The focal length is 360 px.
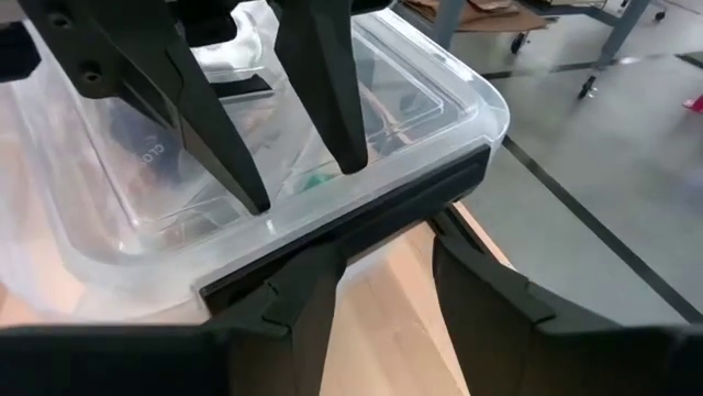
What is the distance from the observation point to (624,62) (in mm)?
2468

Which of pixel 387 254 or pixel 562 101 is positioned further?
pixel 562 101

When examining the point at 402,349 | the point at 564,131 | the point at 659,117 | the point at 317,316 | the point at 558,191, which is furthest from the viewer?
the point at 659,117

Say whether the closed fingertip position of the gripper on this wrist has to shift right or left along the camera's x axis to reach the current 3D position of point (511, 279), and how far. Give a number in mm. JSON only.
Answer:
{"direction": "right", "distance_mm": 24}

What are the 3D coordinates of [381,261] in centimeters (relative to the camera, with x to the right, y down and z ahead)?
(2.5, 5.2, 28.8)

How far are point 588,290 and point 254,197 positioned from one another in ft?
4.693

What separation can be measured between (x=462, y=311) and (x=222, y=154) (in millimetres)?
85

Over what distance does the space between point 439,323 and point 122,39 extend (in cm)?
24.2

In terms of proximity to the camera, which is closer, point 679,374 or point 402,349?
point 679,374

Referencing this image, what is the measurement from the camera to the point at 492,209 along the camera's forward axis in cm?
143.9

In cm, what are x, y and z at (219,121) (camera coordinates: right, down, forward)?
(-4.2, -2.3, 11.3)

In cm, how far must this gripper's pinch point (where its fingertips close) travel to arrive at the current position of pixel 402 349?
15.6

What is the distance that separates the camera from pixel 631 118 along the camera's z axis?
1.983m

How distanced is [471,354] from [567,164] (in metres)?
1.867

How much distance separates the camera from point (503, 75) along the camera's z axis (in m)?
2.172

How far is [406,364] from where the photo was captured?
0.232 m

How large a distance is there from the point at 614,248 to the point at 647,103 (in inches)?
51.18

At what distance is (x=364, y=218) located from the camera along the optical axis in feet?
0.432

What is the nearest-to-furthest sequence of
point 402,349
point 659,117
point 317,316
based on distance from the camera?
1. point 317,316
2. point 402,349
3. point 659,117

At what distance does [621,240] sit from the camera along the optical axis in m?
1.379

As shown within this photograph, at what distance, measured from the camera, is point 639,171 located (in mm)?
1679

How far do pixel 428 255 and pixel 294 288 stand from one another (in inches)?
9.41

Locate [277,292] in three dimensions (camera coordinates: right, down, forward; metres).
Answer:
(-0.014, 0.019, 0.070)

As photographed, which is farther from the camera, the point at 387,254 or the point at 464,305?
the point at 387,254

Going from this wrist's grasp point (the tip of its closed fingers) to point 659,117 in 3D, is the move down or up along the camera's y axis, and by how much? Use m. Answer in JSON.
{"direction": "up", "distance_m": 0.468}

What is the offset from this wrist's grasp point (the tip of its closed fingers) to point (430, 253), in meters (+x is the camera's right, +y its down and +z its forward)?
(0.055, 0.029, 0.188)

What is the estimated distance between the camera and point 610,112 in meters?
1.996
